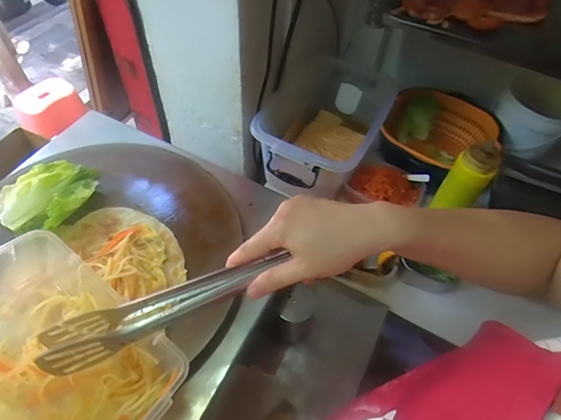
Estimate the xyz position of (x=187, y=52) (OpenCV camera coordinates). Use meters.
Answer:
(-0.173, -0.293, 0.718)

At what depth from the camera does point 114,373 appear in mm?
352

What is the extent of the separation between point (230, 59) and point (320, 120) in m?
0.347

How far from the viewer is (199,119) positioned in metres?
0.839

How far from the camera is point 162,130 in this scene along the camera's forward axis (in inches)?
38.34

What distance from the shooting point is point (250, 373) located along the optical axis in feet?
1.877

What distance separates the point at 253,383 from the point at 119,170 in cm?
38.6

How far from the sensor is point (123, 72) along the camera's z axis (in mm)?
905

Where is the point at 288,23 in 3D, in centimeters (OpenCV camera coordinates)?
(1.5, -35.8, 74.2)

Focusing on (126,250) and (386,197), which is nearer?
(126,250)

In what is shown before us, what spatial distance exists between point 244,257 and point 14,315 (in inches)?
12.27

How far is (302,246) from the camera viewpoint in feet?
1.040

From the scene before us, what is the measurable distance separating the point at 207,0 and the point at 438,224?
1.663ft

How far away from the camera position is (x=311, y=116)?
96.8 centimetres

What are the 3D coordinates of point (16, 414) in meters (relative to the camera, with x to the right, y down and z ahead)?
(-0.221, 0.172, 0.324)

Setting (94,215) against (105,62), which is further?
(105,62)

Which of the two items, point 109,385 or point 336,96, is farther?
point 336,96

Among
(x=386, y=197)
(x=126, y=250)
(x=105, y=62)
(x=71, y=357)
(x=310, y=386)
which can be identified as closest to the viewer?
(x=71, y=357)

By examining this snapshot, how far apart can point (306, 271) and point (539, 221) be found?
21.5 cm

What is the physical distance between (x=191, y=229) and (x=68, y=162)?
0.218 meters

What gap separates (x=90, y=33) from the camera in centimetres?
83.2

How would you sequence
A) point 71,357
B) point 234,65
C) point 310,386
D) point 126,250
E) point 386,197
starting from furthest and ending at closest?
point 386,197 > point 234,65 > point 310,386 > point 126,250 > point 71,357

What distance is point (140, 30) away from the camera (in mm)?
758
